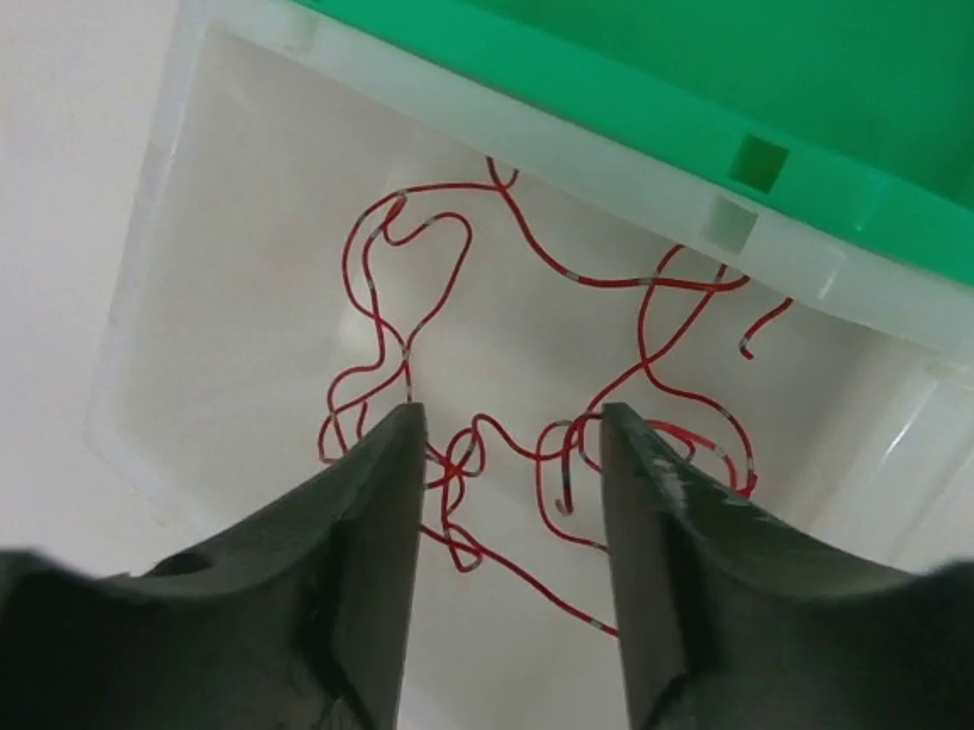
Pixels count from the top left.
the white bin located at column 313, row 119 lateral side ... Left.
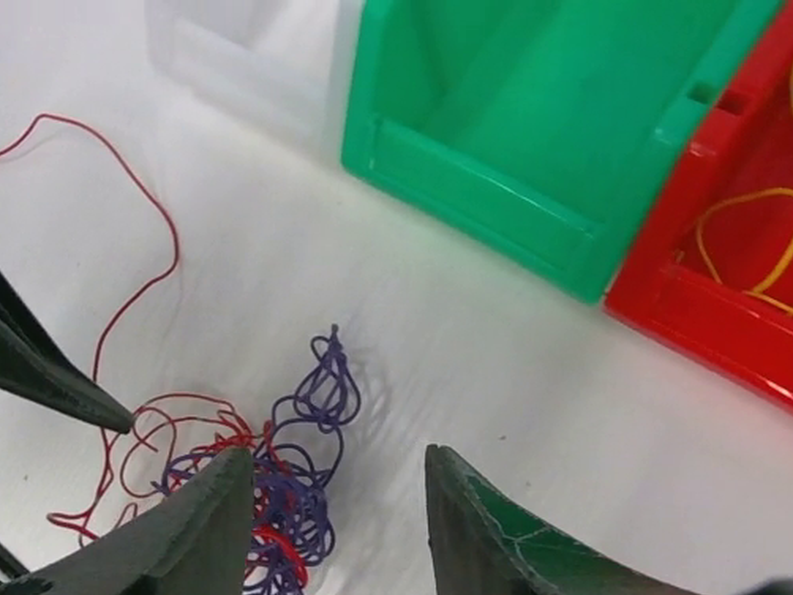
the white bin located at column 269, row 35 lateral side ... Left.
